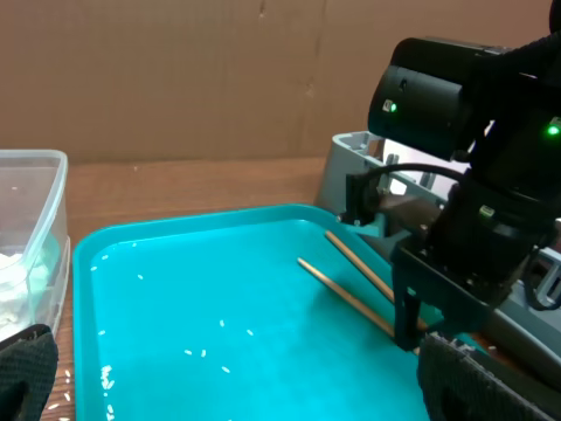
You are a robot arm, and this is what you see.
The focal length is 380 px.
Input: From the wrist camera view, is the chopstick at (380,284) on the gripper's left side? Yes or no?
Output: no
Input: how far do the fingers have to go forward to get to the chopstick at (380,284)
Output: 9.4in
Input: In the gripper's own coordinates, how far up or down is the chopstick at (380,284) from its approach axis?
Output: down 6.3in
